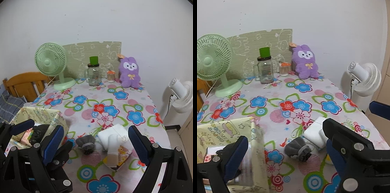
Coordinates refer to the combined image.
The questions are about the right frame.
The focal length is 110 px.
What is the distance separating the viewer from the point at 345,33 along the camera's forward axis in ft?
2.102

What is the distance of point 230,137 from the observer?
21.5 cm

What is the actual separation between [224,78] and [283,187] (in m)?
0.548

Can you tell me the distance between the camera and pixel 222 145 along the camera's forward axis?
0.730 feet

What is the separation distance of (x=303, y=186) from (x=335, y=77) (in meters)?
0.823

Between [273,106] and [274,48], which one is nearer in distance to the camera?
[273,106]

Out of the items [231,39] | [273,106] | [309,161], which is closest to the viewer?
[309,161]

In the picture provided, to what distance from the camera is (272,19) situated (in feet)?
1.612

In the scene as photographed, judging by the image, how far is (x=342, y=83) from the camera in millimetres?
898

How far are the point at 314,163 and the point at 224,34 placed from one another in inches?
28.26

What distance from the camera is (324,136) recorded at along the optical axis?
10.05 inches

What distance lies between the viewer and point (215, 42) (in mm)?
299

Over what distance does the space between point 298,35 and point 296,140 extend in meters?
0.598

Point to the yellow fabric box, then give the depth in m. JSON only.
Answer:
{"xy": [219, 134], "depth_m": 0.203}

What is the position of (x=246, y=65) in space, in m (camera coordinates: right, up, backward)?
(-0.284, 0.200, -0.593)

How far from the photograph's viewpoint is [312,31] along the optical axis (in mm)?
591

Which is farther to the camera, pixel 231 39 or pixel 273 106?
pixel 231 39

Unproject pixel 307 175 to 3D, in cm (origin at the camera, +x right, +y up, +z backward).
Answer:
(3.6, -17.4, -19.3)
